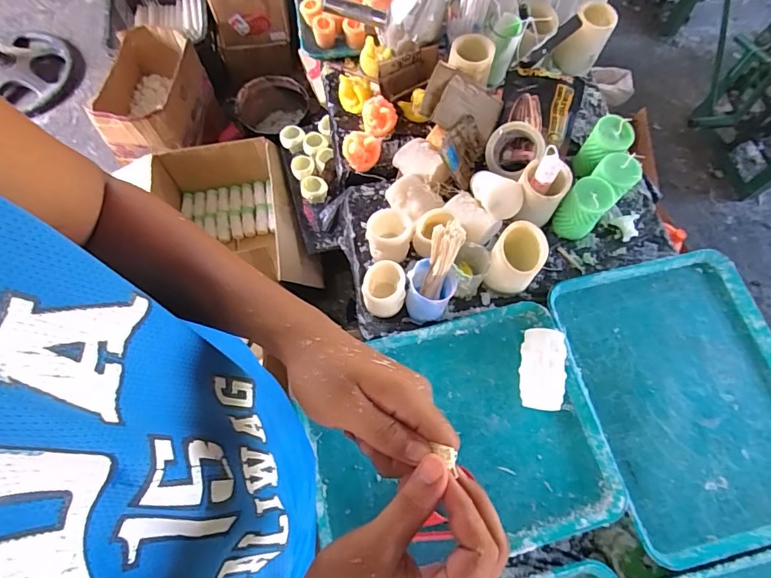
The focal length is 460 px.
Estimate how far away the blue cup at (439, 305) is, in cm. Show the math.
Edges: (427, 258), (427, 322)
Actual size ≈ 10.4 cm
Size in pixels = 322 − 258 = 64 px
Distance = focal length × actual size ÷ size in pixels = 460 × 10.4 ÷ 64 = 74.8 cm
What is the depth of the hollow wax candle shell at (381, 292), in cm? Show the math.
Edges: (383, 260), (383, 318)
Actual size ≈ 9.7 cm
Size in pixels = 318 − 260 = 58 px
Distance = focal length × actual size ÷ size in pixels = 460 × 9.7 ÷ 58 = 76.9 cm
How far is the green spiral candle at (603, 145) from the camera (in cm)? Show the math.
Edges: (571, 162), (631, 124)
Actual size ≈ 13.2 cm
Size in pixels = √((631 − 571)² + (162 − 124)²) = 71 px
Distance = focal length × actual size ÷ size in pixels = 460 × 13.2 ÷ 71 = 85.5 cm
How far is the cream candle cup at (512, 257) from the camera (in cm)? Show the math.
Edges: (536, 225), (496, 292)
Actual size ≈ 12.9 cm
Size in pixels = √((536 − 496)² + (292 − 225)²) = 78 px
Distance = focal length × actual size ÷ size in pixels = 460 × 12.9 ÷ 78 = 76.1 cm
